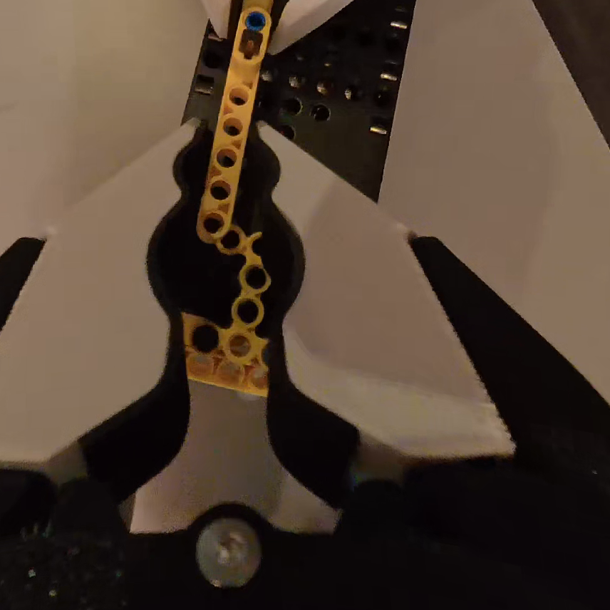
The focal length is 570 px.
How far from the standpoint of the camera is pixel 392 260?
0.309 ft

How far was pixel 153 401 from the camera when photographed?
0.072 meters

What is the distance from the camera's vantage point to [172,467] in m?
0.182

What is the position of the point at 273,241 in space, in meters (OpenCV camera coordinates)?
(-0.006, -0.012, 0.106)

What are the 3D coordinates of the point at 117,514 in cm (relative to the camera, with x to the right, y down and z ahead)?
(-1.9, 2.1, 6.2)

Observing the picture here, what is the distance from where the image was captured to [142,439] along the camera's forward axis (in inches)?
2.84

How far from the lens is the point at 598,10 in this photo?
29.6 cm

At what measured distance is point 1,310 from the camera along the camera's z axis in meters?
0.079

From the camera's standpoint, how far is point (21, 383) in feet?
0.233

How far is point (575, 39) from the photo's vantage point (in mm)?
296

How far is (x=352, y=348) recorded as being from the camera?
8.1cm
